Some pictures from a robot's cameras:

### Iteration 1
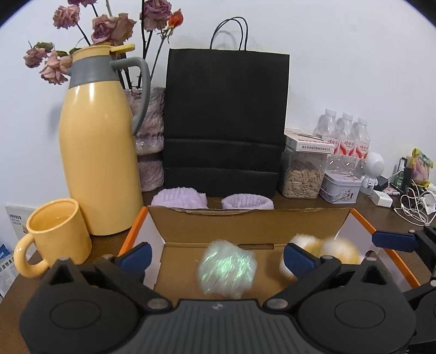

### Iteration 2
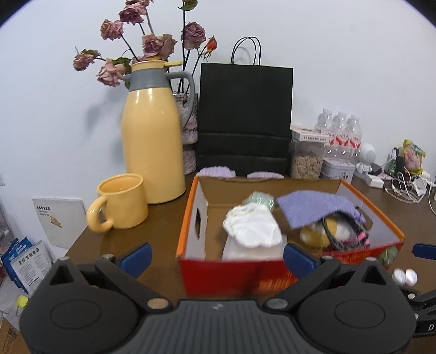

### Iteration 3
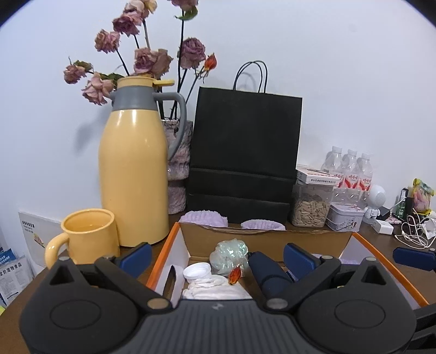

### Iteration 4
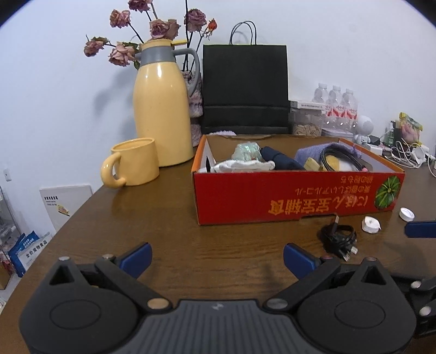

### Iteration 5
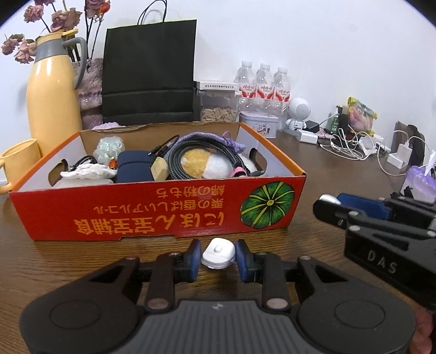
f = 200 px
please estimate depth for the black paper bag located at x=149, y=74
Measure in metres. 0.43 m from the camera.
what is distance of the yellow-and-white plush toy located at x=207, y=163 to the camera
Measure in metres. Approximately 0.26 m.
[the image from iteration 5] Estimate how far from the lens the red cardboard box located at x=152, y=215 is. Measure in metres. 0.18 m or so.
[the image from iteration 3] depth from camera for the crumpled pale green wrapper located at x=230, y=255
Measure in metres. It's 0.29 m away.
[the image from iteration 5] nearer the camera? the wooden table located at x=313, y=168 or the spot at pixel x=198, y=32 Pretty sure it's the wooden table located at x=313, y=168.
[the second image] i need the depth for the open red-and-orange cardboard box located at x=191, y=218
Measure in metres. Looks like 0.28 m.
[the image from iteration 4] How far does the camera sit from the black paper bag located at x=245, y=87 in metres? About 0.53 m from the camera.
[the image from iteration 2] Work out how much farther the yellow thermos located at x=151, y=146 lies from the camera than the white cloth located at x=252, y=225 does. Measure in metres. 0.11 m farther.
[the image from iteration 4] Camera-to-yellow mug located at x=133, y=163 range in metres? The depth is 0.36 m.
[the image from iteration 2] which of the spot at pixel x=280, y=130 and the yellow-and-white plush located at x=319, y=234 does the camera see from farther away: The spot at pixel x=280, y=130.
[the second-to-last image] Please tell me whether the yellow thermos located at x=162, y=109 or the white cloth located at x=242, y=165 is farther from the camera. The yellow thermos, I'd say.
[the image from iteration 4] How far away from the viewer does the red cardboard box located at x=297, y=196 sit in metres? Somewhere near 0.23 m.
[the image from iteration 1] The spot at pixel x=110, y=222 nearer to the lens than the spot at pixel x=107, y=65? No
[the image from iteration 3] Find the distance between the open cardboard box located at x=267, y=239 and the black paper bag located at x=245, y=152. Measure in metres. Roughly 0.23 m in a straight line.
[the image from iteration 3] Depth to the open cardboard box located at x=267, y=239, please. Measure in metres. Depth: 0.32 m.
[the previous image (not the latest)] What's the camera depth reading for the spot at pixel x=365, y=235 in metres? 0.21 m, roughly.
